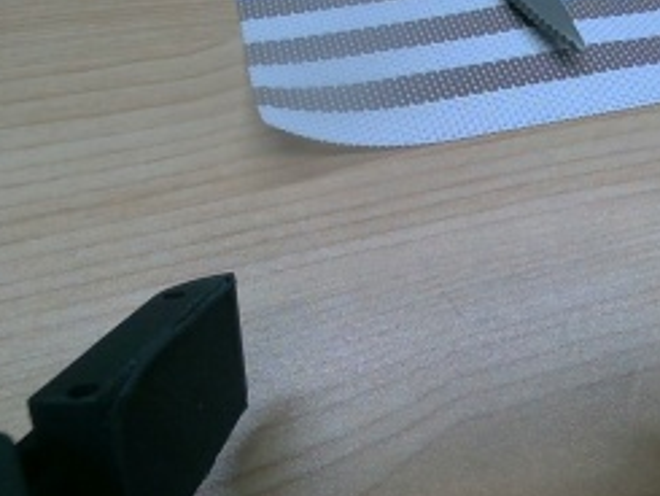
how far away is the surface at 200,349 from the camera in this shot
Approx. 3.3 inches.

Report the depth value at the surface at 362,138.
Approx. 5.7 inches.

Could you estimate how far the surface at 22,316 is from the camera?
Approx. 5.1 inches.

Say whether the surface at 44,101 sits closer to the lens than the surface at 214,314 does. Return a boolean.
False

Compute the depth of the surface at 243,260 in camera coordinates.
Approx. 5.2 inches.

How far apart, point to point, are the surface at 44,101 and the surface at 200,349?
Approx. 4.4 inches.

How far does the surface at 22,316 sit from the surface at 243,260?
Approx. 1.8 inches.

